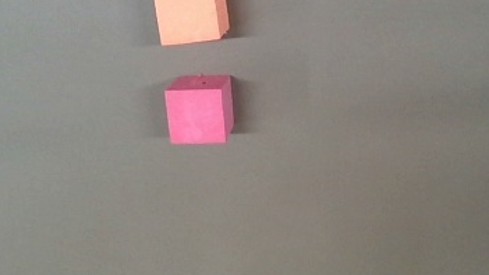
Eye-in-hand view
Counting pixel rows from the top of the image, which of the orange block located at 190,6 or the pinkish-red cube located at 198,98 has the higher row index?
the pinkish-red cube
Plotting raw top-origin pixel (x, y) centers on a standard y-up chart, which point sits nearer the chart's bottom, the orange block located at 190,6 or the pinkish-red cube located at 198,98?
the orange block
